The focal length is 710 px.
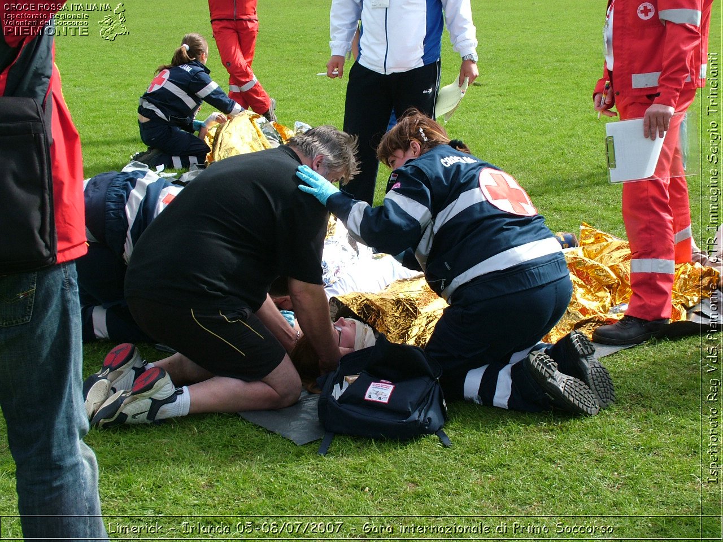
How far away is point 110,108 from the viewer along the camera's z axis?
10.5m

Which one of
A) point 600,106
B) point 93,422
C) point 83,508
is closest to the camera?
point 83,508

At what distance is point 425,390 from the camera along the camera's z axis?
294cm

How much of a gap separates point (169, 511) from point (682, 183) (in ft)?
10.5

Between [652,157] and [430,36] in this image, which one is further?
[430,36]

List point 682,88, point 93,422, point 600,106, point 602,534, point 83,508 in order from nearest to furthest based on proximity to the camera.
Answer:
point 83,508
point 602,534
point 93,422
point 682,88
point 600,106

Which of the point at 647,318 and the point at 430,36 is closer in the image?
the point at 647,318

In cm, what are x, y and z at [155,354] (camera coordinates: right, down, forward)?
(-110, 44, 376)

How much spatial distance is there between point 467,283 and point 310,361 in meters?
0.88

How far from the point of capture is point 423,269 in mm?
3391

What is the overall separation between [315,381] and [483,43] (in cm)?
1430

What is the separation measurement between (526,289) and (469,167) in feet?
1.97

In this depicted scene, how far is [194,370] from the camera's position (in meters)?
3.34

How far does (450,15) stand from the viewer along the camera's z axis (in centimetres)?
500

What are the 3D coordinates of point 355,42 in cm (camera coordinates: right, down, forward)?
(-5, -183, 566)

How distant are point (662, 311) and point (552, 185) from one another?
301 cm

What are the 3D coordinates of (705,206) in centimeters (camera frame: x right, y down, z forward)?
(275, -51, 566)

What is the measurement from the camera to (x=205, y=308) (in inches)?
116

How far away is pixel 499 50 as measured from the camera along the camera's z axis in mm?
15273

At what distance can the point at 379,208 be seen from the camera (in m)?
3.07

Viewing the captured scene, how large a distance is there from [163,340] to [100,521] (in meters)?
1.20

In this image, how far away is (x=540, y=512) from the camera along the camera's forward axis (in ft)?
8.06

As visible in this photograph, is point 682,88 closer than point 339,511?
No
